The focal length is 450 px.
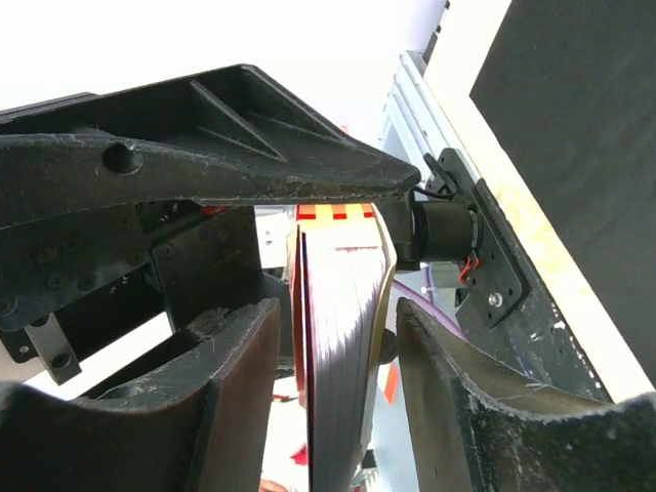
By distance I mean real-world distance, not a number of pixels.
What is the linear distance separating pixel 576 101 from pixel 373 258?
0.307 metres

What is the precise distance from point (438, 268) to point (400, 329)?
1.302 ft

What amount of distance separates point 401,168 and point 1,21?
59.0cm

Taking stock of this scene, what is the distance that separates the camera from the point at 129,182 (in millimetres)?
120

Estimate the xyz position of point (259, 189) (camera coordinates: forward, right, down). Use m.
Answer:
(0.125, -0.019, -0.016)

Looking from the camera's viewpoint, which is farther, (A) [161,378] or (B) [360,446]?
(B) [360,446]

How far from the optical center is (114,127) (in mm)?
133

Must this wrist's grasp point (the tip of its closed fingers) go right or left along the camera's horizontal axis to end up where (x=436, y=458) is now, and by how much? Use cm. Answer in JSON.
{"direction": "right", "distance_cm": 2.0}

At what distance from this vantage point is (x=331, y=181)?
12.4 cm

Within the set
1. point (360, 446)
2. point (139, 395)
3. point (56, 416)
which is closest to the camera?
point (56, 416)

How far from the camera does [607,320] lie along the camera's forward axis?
307mm

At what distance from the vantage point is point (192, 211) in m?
0.179

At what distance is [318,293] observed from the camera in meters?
0.105

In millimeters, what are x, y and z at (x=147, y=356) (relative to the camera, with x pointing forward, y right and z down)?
(170, -69, 42)

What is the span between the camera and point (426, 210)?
1.406ft

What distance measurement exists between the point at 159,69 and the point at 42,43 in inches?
5.13

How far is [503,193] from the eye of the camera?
16.42 inches

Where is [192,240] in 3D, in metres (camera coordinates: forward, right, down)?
(0.175, -0.053, -0.002)

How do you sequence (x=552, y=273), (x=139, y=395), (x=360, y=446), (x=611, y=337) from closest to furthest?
(x=139, y=395) → (x=360, y=446) → (x=611, y=337) → (x=552, y=273)

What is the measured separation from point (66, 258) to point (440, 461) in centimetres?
12.4

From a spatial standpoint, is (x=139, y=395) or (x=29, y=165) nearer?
(x=139, y=395)

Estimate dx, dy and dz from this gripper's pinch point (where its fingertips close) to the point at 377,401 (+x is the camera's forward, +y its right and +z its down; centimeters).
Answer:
(57.9, 8.0, 22.7)

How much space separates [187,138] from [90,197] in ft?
0.129

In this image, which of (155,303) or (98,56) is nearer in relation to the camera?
(155,303)

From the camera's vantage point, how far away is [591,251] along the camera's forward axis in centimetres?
32.0

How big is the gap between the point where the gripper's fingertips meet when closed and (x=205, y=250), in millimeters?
67

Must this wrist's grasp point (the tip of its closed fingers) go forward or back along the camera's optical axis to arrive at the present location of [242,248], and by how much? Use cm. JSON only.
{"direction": "forward", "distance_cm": 4.8}
